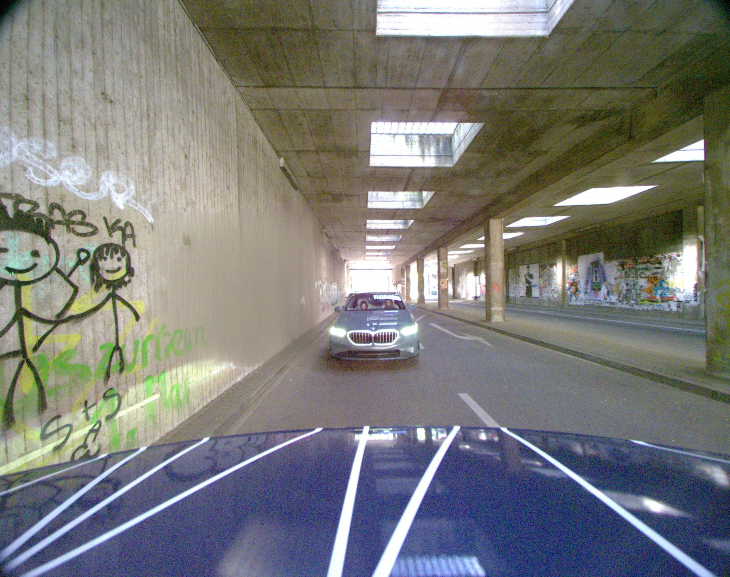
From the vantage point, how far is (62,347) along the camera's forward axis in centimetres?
188

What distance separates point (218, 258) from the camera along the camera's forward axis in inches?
155

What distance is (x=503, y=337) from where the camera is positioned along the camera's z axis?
329 inches

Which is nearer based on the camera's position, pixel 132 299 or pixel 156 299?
pixel 132 299

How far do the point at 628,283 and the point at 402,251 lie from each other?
14.3 metres

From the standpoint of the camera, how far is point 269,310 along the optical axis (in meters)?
5.97

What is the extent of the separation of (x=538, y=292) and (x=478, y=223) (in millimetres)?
12767

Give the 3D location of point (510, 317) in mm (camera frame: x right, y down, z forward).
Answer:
(7588, 1543, 13880)

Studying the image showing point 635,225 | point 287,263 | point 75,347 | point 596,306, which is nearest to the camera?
point 75,347

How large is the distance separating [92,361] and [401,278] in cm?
3493

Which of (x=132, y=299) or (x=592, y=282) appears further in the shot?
(x=592, y=282)

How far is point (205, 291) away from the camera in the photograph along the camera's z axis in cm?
362

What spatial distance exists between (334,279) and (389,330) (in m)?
14.5

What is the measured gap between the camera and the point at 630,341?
750 cm

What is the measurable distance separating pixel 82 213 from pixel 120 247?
38 cm

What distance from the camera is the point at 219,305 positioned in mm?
3955

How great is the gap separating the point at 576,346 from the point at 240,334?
7662mm

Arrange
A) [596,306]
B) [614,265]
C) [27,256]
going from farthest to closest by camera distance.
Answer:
[596,306]
[614,265]
[27,256]

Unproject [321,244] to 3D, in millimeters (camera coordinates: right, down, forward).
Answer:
(-2246, -2222, 13767)

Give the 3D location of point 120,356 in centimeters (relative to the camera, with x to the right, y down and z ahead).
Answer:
(-214, 60, 233)

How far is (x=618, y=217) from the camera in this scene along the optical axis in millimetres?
13383

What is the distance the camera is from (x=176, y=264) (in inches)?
121

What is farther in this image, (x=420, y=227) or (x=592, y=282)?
(x=592, y=282)
